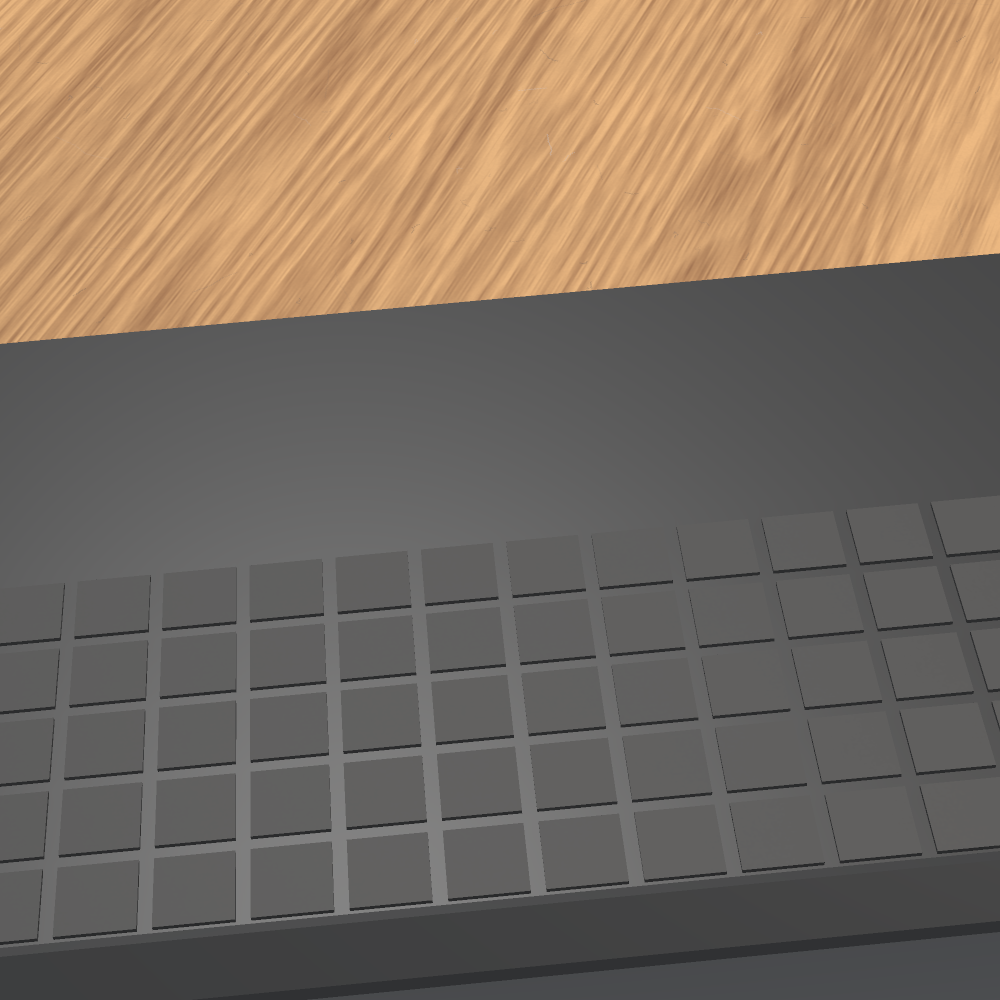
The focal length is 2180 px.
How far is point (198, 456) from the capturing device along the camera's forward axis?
509mm

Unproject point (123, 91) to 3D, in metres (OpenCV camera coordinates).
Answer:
(-0.109, -0.118, 0.633)

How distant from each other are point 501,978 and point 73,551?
0.291 meters

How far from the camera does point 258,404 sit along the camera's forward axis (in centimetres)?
52.1

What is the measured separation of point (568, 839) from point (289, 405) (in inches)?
5.62

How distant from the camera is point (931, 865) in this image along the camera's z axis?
220mm

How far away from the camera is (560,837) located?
1.406ft

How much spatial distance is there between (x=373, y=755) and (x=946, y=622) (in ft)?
0.407

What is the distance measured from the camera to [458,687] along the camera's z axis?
1.496 feet

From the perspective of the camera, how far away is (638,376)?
0.521m

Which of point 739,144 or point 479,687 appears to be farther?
point 739,144

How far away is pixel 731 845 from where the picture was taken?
42.6cm

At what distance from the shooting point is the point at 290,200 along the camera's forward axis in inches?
23.38

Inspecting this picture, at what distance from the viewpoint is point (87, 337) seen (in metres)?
0.540

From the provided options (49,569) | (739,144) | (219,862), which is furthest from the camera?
(739,144)

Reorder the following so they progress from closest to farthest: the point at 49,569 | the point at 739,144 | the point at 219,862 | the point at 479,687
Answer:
the point at 219,862 → the point at 479,687 → the point at 49,569 → the point at 739,144

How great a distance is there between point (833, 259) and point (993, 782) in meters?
0.178

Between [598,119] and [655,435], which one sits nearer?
[655,435]

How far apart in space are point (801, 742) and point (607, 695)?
0.135 ft

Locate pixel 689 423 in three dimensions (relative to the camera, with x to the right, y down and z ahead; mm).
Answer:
(44, -18, 509)

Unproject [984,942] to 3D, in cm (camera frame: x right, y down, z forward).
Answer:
(5.1, 4.6, 22.9)

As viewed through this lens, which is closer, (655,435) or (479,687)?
(479,687)

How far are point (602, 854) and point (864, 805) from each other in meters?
0.053
